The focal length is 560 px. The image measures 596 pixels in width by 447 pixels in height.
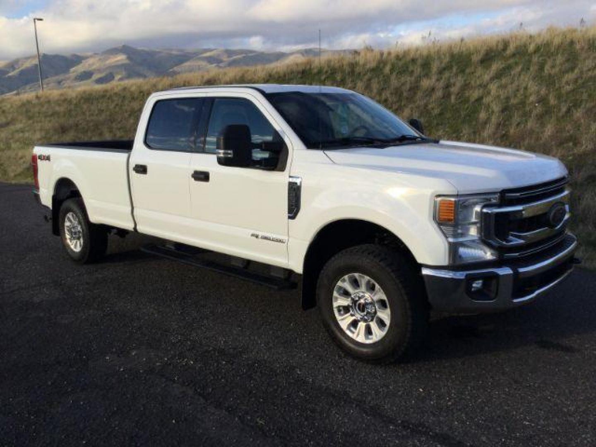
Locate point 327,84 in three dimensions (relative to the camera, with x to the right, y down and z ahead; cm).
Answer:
(106, -508, 2033)

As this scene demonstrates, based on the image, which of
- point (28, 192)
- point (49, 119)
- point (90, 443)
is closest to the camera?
point (90, 443)

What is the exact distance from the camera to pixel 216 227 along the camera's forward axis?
16.4 feet

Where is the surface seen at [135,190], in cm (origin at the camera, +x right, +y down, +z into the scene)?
(-167, -34, 575)

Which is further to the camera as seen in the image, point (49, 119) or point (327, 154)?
point (49, 119)

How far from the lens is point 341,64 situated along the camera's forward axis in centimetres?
2088

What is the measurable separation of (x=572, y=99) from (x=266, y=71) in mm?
13127

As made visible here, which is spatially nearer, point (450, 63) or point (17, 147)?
point (450, 63)

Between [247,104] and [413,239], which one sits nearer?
[413,239]

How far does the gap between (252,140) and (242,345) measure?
1722 mm

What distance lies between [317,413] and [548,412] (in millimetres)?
1398

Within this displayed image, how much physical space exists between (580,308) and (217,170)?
3469mm

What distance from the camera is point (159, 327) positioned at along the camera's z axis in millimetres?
4820

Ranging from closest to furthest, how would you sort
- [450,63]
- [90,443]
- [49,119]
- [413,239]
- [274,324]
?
[90,443]
[413,239]
[274,324]
[450,63]
[49,119]

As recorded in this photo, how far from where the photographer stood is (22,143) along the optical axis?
936 inches

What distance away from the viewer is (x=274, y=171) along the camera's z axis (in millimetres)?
4457

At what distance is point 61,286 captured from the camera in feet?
19.7

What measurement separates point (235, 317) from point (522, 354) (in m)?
2.41

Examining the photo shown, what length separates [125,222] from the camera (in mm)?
6008

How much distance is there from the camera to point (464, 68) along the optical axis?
17375 millimetres

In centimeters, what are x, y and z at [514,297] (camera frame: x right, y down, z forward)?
(143, 49, 370)

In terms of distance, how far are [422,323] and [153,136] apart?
3384 millimetres

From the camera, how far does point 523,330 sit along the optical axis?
15.2 ft
